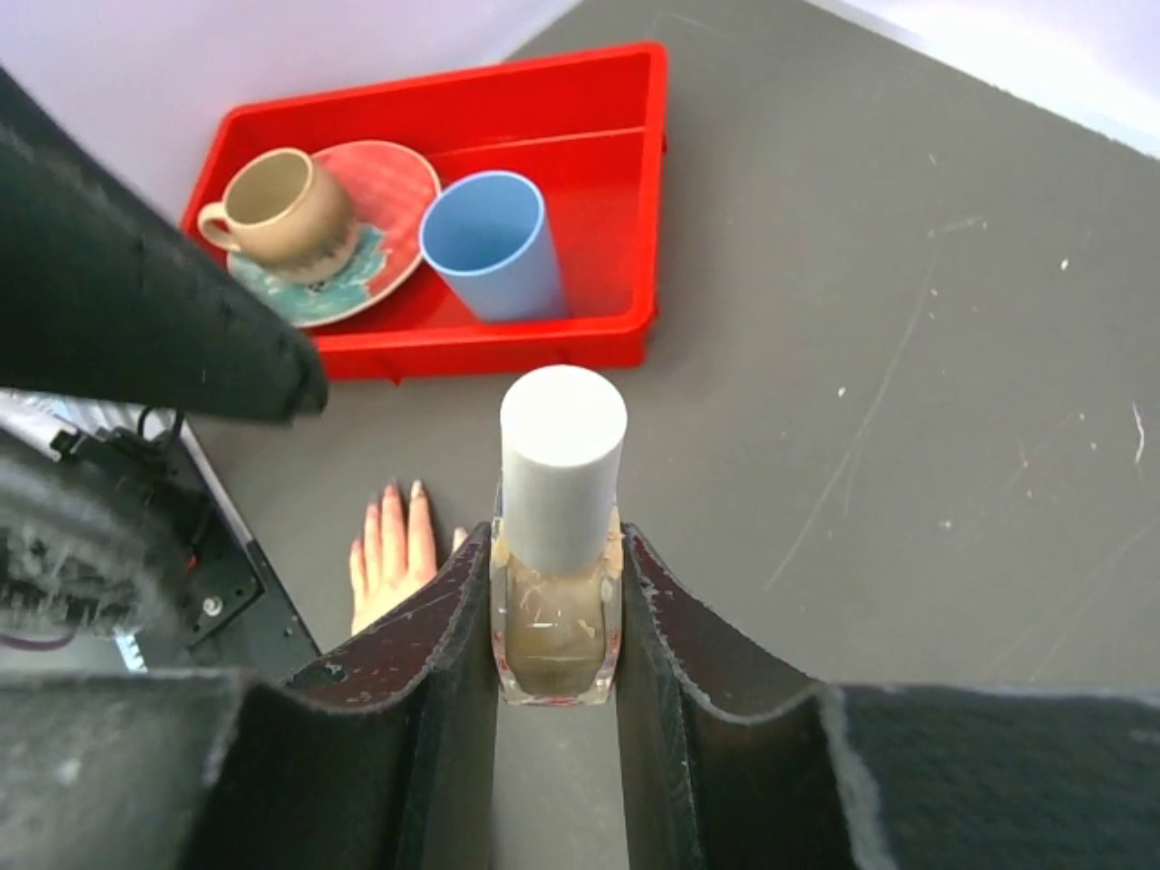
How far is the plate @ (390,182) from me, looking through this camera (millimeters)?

679 millimeters.

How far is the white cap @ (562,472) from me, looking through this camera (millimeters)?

89 millimeters.

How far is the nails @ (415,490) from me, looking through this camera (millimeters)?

539 millimeters.

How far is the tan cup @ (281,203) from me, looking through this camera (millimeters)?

619 millimeters.

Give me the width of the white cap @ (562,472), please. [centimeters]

1.6 centimeters.

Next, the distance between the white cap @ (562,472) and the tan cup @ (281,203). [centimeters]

62.7 centimeters.

